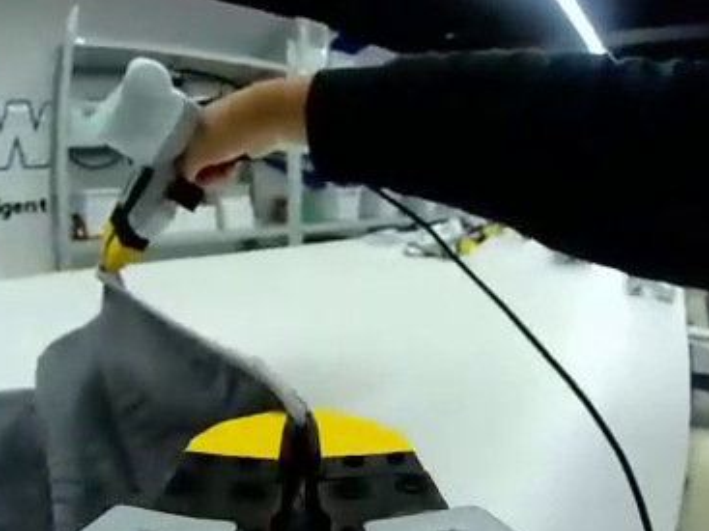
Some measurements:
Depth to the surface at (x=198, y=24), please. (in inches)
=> 103.0in
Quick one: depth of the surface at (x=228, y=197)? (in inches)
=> 106.2in
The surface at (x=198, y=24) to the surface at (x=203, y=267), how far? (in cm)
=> 259.7cm
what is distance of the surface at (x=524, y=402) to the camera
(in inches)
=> 13.5in
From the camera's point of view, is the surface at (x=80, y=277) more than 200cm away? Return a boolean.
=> false
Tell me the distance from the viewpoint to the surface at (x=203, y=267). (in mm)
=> 1007mm
